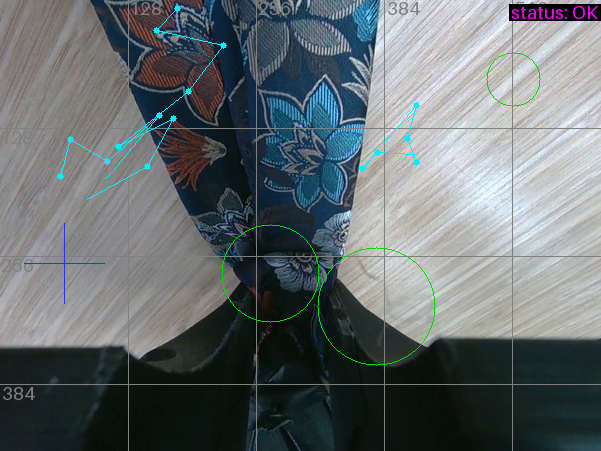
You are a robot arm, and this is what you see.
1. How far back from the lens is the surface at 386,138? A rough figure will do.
about 117 mm
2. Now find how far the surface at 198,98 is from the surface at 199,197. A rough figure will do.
about 29 mm
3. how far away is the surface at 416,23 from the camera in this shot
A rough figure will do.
about 95 mm
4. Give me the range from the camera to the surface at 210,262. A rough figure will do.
about 143 mm
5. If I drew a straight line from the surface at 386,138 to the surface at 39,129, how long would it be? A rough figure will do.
about 100 mm
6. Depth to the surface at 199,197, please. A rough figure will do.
about 106 mm
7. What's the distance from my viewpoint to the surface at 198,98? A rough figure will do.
about 89 mm
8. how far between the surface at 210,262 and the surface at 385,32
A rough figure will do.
about 98 mm
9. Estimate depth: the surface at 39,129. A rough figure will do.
about 100 mm
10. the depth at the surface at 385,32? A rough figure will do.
about 96 mm
